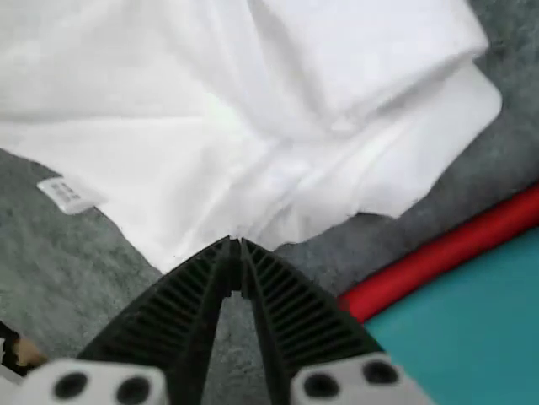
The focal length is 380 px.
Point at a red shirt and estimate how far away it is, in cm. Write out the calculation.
Location: (438, 253)
Edges: (436, 239), (452, 268)
Apparent span = √((452 - 436)² + (268 - 239)²) = 33 px
Actual span ≈ 1.3 cm
Depth = focal length · actual span / apparent span = 380 · 1.3 / 33 = 15.0 cm
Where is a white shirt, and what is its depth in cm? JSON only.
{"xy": [253, 110], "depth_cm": 13.5}
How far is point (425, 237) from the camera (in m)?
0.171
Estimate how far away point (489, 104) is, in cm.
12.8
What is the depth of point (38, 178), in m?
0.177
